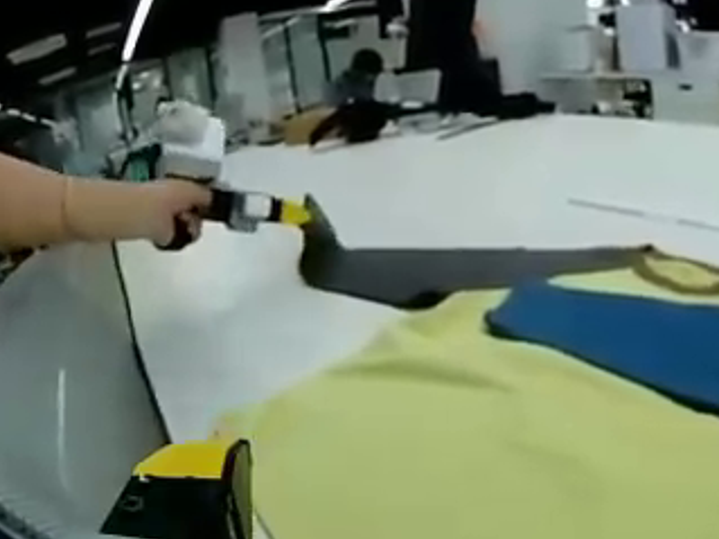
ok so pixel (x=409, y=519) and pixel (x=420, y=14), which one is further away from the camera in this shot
pixel (x=420, y=14)
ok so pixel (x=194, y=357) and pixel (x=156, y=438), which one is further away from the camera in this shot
pixel (x=194, y=357)
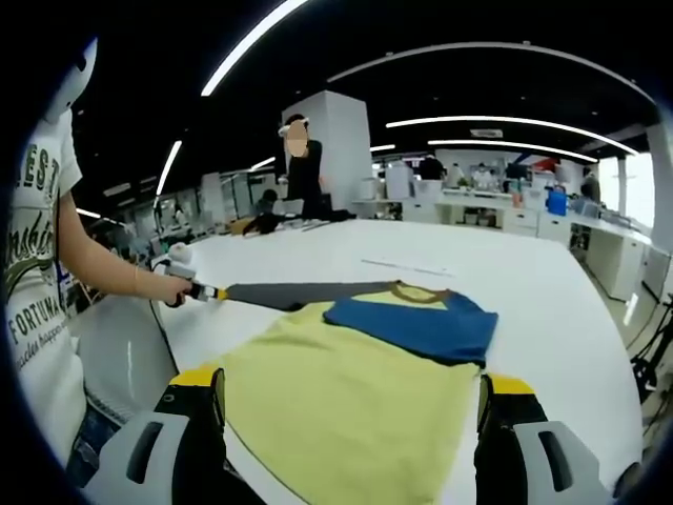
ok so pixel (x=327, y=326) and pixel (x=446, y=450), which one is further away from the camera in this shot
pixel (x=327, y=326)
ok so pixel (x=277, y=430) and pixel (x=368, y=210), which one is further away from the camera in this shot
pixel (x=368, y=210)
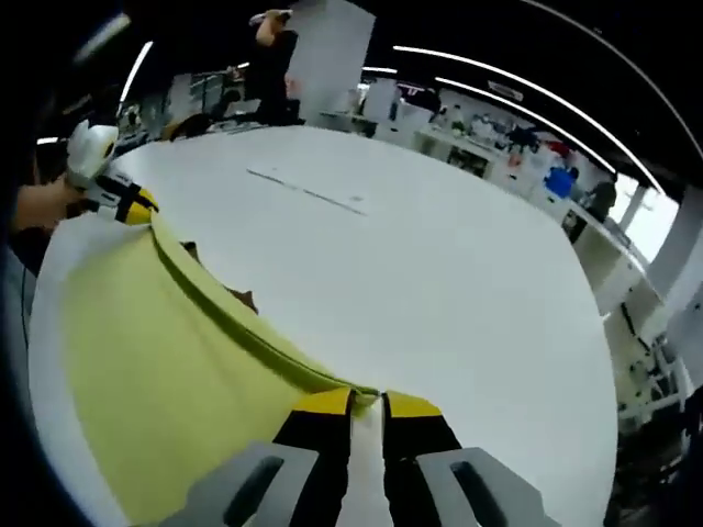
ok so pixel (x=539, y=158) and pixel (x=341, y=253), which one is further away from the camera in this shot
pixel (x=539, y=158)
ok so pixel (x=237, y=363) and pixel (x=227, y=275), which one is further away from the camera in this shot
pixel (x=227, y=275)
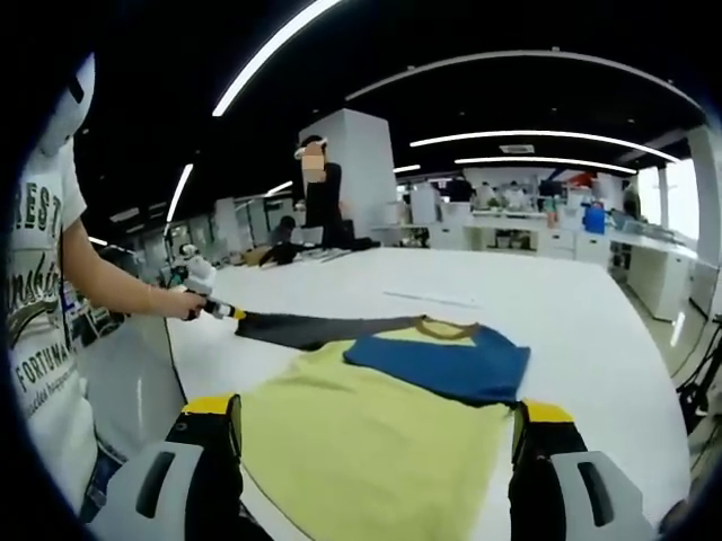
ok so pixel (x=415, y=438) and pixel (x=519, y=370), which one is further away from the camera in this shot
pixel (x=519, y=370)
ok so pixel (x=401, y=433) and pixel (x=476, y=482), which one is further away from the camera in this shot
pixel (x=401, y=433)
